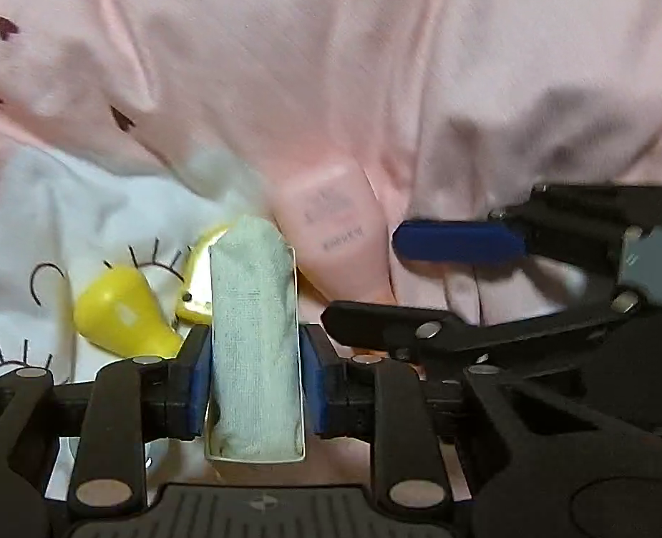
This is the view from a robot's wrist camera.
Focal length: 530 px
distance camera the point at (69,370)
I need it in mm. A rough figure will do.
The range from the camera to the point at (69,370) is 207 mm.
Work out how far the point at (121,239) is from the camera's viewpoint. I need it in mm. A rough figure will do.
The z-distance from the camera to the point at (121,239) is 233 mm.
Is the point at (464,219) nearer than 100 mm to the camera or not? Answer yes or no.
No
